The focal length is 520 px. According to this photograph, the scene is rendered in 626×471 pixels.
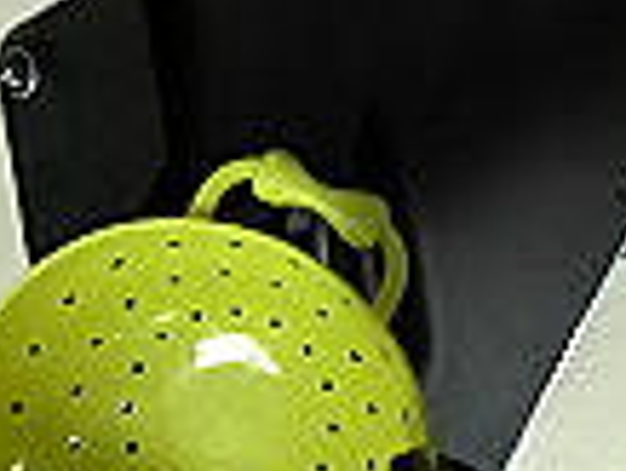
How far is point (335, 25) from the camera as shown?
1.345 ft

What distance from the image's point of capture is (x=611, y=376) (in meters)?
0.64

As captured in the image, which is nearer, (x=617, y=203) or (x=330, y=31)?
(x=617, y=203)

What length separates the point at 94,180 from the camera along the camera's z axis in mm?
555

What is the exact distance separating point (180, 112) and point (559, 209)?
363 mm

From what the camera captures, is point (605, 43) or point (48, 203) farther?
point (48, 203)

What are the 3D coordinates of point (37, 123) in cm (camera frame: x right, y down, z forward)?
(-29.5, -12.0, 58.7)

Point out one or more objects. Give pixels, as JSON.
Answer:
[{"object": "yellow-green perforated bowl", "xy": [180, 387]}]

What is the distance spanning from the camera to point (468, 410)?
380 millimetres

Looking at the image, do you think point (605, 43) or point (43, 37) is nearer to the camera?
point (605, 43)

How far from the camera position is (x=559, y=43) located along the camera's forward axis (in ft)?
1.12

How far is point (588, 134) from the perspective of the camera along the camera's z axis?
1.108ft

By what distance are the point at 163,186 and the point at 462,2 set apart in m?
0.31

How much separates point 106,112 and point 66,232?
0.14 m

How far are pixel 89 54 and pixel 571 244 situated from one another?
486 millimetres

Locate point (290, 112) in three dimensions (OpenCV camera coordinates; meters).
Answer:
(-0.020, -0.111, 0.472)

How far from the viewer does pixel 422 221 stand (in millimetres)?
386

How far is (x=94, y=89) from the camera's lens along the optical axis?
0.55m
